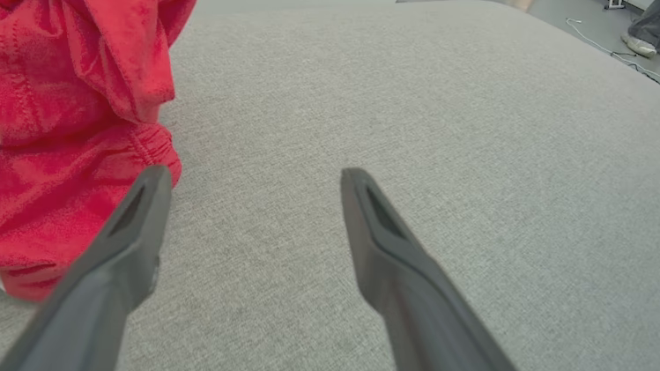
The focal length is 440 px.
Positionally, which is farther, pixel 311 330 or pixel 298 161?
pixel 298 161

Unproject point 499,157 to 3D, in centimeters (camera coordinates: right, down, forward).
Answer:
(13.8, -2.5, 39.5)

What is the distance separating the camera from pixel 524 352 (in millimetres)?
263

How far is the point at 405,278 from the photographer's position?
83mm

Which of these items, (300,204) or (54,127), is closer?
(54,127)

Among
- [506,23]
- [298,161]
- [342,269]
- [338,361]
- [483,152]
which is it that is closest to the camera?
[338,361]

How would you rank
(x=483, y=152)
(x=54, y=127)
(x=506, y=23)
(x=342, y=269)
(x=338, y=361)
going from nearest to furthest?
(x=54, y=127) → (x=338, y=361) → (x=342, y=269) → (x=483, y=152) → (x=506, y=23)

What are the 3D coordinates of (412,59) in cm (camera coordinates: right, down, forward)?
(8.8, -13.6, 48.3)

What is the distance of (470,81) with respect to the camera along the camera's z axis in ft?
1.60

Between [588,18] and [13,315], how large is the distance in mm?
3373

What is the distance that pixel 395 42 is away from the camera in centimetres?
50.4

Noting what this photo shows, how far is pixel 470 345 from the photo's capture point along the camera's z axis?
72mm

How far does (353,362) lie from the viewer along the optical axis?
218 millimetres

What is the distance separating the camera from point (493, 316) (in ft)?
0.89

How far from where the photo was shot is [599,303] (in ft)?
1.04

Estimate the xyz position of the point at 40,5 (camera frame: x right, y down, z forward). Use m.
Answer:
(-0.118, -0.074, 0.152)

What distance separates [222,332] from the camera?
20.1 cm

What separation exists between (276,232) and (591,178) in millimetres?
312

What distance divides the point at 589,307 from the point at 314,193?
18.5cm

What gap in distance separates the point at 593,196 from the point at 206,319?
344 mm

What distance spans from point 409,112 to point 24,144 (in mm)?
311

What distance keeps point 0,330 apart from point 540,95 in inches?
21.31

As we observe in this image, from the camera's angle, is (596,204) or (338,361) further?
(596,204)
